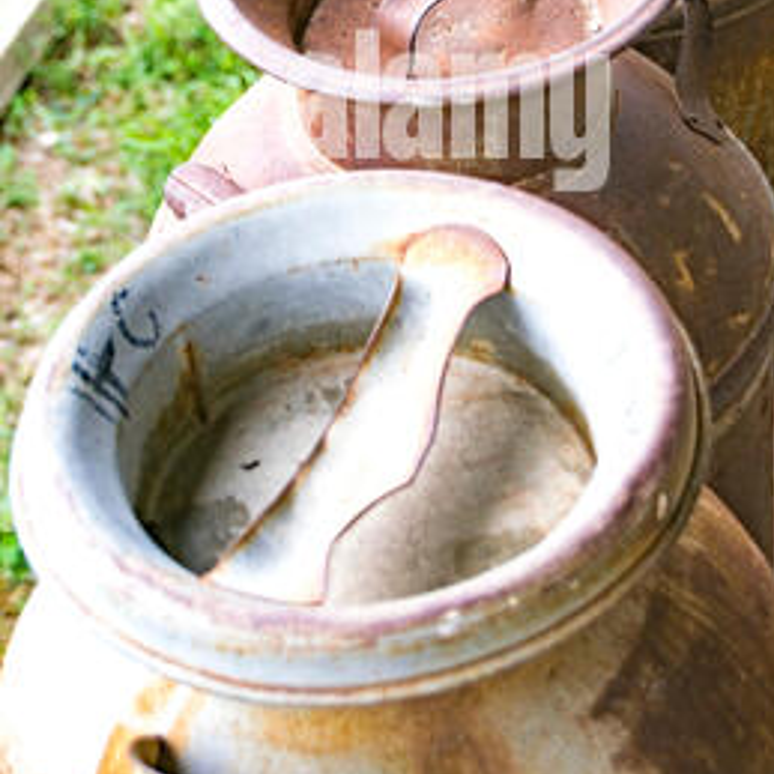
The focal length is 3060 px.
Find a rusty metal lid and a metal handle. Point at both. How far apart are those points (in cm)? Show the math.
Rusty metal lid: pixel (324, 309), depth ≈ 122.7 cm
Metal handle: pixel (372, 419), depth ≈ 115.6 cm
Difference in the image plane ≈ 4.3 cm
Depth difference = 122.7 - 115.6 = 7.1 cm
Straight-line distance = √(difference in the image plane² + depth difference²) = √(4.3² + 7.1²) = 8.3 cm
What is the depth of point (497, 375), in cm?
121.4
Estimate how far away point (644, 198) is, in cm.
138.3
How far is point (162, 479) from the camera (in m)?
1.196
